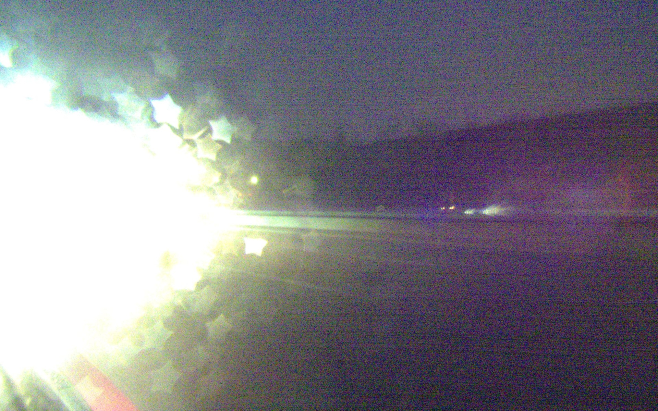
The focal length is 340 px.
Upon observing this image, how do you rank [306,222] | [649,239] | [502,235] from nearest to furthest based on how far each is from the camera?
[649,239], [502,235], [306,222]

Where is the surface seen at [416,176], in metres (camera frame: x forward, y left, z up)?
(45.58, -12.41, 3.64)

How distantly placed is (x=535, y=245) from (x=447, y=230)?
10.2ft

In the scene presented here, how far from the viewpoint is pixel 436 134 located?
164ft

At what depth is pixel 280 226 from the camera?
67.7ft

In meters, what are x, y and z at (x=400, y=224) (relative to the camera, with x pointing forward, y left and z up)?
(15.15, -3.41, -0.85)

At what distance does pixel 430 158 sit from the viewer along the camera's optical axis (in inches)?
2002

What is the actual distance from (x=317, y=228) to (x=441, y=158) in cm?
3641

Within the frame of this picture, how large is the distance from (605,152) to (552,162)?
14.1 feet

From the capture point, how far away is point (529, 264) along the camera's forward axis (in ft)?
28.1

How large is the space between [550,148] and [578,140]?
9.14ft

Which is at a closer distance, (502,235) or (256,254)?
(256,254)

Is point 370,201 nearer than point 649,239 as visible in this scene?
No

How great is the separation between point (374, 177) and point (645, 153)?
2887cm

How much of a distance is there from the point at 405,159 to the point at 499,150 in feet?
40.5

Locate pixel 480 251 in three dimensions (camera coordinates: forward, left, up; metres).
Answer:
(12.51, -5.73, -1.69)

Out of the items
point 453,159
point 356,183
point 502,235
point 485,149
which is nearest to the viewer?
point 502,235

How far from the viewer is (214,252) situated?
1120 cm

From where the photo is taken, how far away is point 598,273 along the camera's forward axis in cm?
743

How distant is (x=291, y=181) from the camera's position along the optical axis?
2654 inches

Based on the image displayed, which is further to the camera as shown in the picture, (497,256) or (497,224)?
(497,224)

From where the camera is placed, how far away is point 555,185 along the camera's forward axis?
1333 inches

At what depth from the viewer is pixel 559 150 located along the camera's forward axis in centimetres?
3596
